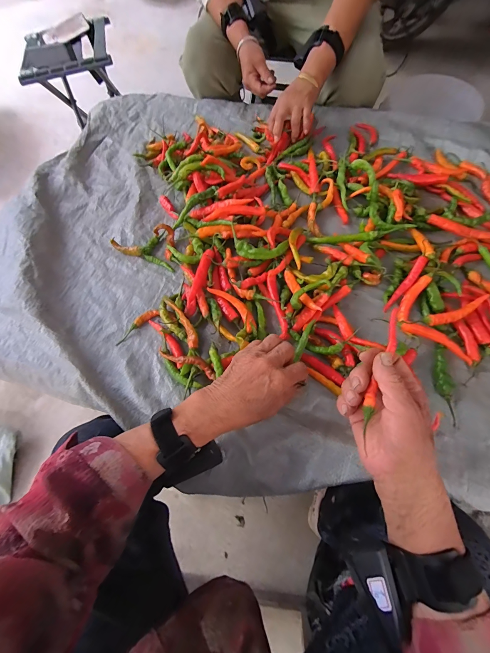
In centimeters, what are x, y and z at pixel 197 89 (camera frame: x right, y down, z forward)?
(-12.2, -60.6, 72.9)

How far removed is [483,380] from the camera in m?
0.389

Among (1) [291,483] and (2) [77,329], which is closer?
(1) [291,483]

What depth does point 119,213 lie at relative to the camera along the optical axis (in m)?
0.566

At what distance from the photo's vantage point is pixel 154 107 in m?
0.752

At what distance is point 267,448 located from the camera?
353 millimetres

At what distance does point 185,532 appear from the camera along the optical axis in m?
0.682

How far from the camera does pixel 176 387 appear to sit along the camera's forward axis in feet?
1.280

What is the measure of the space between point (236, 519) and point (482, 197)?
2.837 ft

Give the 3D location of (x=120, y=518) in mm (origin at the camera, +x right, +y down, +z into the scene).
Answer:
(-116, 179, 266)

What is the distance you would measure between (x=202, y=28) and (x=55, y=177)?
48.1 centimetres

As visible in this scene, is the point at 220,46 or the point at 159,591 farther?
the point at 220,46

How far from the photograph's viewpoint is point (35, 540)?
0.758 feet

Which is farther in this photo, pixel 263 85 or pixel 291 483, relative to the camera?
pixel 263 85

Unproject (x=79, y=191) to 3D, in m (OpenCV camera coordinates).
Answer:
(-0.346, -0.281, 0.598)

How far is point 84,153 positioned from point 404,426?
0.796 metres

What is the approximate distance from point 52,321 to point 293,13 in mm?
903

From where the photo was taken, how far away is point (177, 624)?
0.984ft

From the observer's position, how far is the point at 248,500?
0.698 meters

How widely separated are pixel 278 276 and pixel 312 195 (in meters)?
0.201

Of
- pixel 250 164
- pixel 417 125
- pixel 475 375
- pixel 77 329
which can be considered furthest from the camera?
pixel 417 125

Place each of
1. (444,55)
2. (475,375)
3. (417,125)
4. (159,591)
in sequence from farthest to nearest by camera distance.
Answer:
(444,55) > (417,125) > (475,375) > (159,591)

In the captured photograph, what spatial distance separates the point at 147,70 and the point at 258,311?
179.2cm
